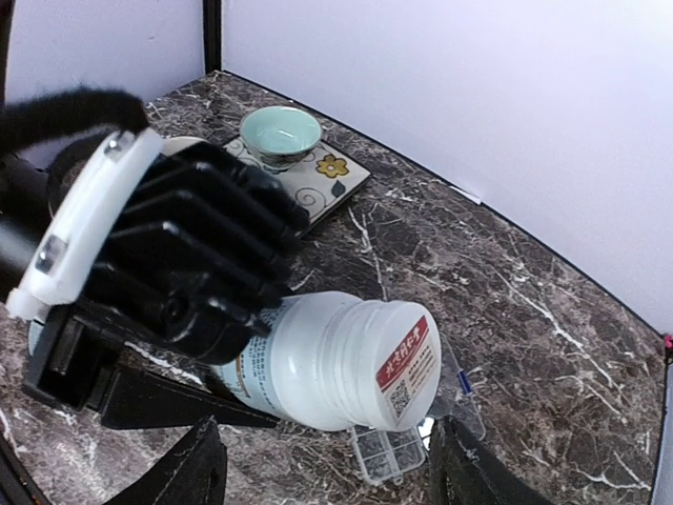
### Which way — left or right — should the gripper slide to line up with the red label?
Right.

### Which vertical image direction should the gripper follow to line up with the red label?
Up.

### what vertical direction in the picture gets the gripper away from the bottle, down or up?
Down.

